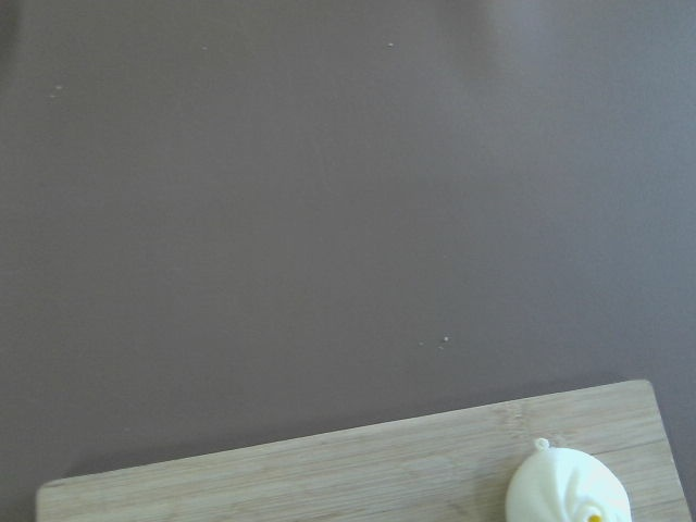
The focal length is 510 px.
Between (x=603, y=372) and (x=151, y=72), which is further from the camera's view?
(x=151, y=72)

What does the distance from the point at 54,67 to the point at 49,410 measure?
8.67 inches

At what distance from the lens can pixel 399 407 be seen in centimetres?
29.2

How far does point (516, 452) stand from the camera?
0.894 ft

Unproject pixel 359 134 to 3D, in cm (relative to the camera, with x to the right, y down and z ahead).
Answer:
(0.7, -8.7, 33.9)

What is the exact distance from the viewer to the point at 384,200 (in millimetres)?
328

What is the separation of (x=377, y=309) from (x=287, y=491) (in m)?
0.112

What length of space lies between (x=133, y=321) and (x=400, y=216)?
6.83 inches

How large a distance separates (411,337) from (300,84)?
0.187m

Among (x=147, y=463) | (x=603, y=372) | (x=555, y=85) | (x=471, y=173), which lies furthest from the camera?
(x=555, y=85)

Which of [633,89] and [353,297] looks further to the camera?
[633,89]

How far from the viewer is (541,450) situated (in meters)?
0.274

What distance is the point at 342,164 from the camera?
332mm

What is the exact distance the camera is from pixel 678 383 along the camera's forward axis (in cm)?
31.0

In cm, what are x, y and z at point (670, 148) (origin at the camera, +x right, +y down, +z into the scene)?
(22.8, -8.2, 35.8)

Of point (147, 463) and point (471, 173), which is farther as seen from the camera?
point (471, 173)

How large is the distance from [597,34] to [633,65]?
0.036m

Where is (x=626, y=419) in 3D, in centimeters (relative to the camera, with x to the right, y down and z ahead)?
(15.6, 8.7, 28.3)

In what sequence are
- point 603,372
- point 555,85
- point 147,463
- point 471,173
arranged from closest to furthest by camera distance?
point 147,463 → point 603,372 → point 471,173 → point 555,85

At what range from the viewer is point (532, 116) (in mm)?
355

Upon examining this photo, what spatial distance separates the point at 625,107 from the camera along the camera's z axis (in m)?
0.364

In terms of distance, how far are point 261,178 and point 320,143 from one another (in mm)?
46

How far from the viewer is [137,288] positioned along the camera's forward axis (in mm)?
298
